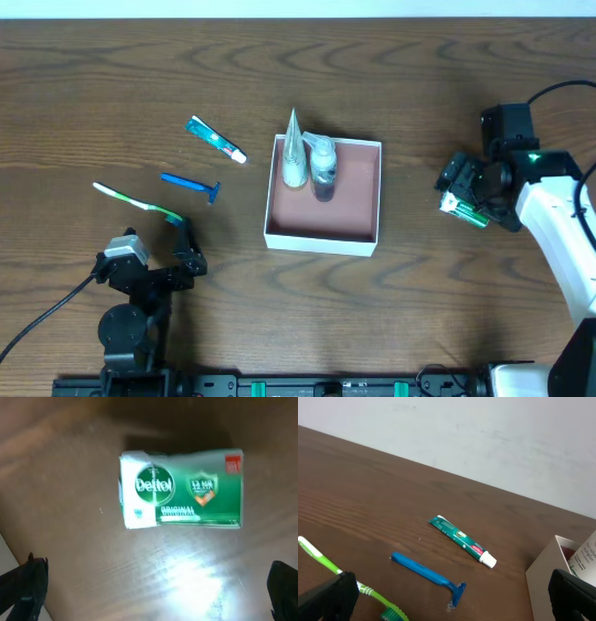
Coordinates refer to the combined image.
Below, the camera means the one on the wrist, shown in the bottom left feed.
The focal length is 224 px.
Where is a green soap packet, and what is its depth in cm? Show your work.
Position in the image: (180, 488)
Edges: (119, 488), (243, 488)
Size in pixels = 243 − 119 = 124 px
True size ≈ 8.7 cm
Depth = focal length × true size ÷ size in pixels = 224 × 8.7 ÷ 124 = 15.7 cm
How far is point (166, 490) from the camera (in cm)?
15.4
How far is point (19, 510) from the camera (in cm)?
20.3
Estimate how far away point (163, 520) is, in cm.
16.0
